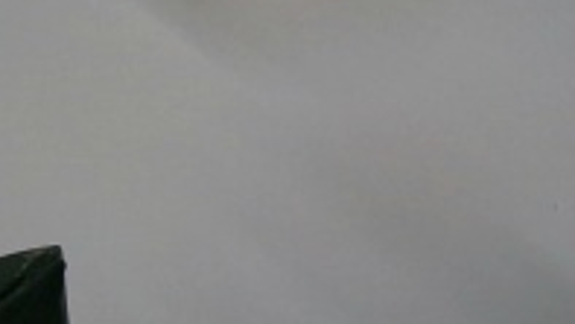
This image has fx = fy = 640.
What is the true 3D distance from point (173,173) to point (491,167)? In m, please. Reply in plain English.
That's roughly 0.106 meters.

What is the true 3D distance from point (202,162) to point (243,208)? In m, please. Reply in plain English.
That's roughly 0.026 meters.

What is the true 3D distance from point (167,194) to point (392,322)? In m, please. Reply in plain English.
That's roughly 0.087 meters.

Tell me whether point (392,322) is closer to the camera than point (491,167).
Yes.

